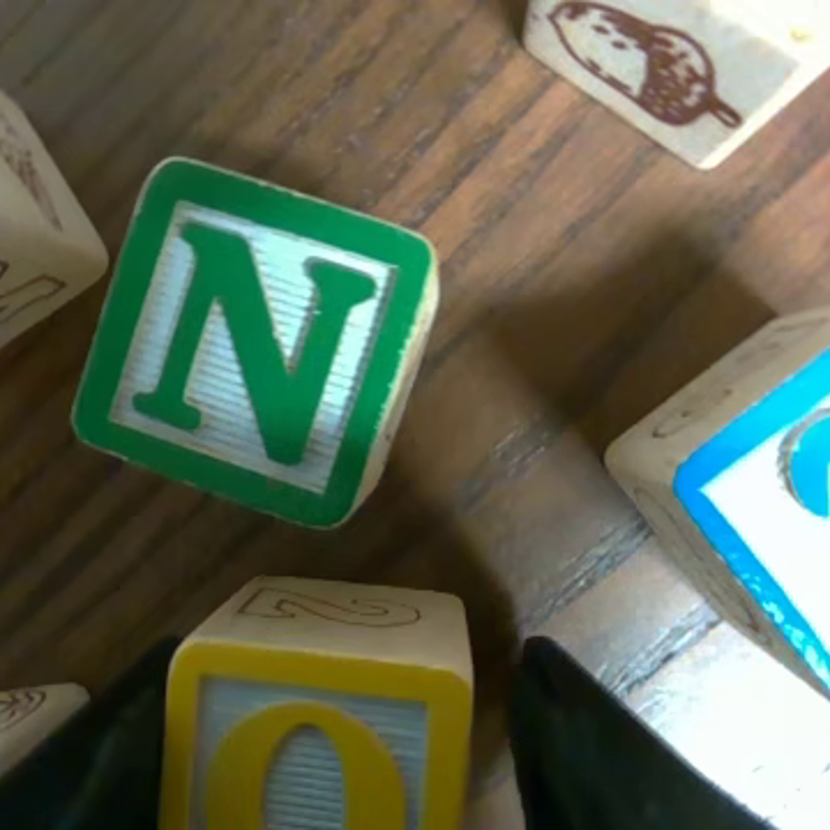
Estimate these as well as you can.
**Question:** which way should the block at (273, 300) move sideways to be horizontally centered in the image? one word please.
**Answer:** right

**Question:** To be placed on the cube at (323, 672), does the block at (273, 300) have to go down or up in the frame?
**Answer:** down

